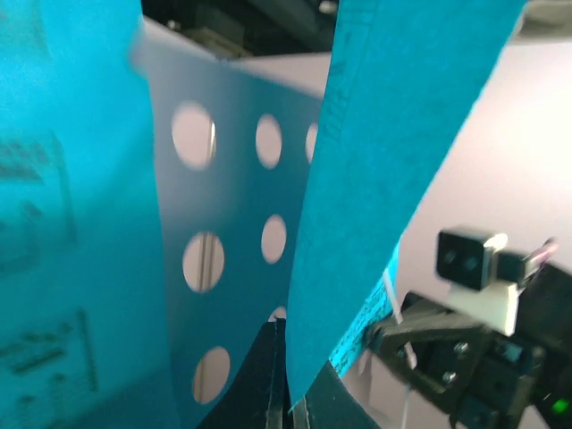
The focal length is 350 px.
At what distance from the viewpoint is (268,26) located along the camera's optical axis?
3.322 metres

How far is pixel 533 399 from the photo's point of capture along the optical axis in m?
0.287

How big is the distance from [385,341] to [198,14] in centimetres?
326.6

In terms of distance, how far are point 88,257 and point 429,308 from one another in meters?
0.249

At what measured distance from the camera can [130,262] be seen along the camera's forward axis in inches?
3.87

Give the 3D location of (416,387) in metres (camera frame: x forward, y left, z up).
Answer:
(0.225, -0.086, -0.110)

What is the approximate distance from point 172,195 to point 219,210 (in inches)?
0.92

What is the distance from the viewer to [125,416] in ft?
0.337

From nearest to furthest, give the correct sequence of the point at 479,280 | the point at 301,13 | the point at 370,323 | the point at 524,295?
the point at 370,323 < the point at 479,280 < the point at 524,295 < the point at 301,13

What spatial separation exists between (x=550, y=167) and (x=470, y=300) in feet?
1.452

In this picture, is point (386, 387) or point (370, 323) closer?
point (370, 323)

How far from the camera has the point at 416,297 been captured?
0.293m

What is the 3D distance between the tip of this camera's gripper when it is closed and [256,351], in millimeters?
23

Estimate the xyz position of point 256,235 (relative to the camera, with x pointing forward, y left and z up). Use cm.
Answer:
(15.5, 1.3, -0.8)

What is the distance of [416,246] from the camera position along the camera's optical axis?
66.5 centimetres

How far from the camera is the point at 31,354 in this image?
0.079 metres

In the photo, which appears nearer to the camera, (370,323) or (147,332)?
(147,332)

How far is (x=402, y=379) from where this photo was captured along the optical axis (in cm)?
22.6

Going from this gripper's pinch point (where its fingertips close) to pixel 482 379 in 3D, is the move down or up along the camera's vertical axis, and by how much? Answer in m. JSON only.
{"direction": "down", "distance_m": 0.076}

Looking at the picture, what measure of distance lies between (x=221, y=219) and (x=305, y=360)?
0.076m

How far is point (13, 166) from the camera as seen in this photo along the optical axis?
72 mm

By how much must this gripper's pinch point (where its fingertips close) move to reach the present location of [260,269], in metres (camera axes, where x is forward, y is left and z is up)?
(0.064, 0.012, 0.011)

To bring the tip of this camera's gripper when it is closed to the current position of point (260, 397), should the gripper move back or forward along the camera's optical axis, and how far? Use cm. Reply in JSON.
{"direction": "back", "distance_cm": 3.7}

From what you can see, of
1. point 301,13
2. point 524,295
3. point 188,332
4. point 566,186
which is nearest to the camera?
point 188,332

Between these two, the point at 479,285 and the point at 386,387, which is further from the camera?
the point at 386,387

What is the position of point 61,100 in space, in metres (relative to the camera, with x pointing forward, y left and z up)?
(0.078, 0.050, 0.027)
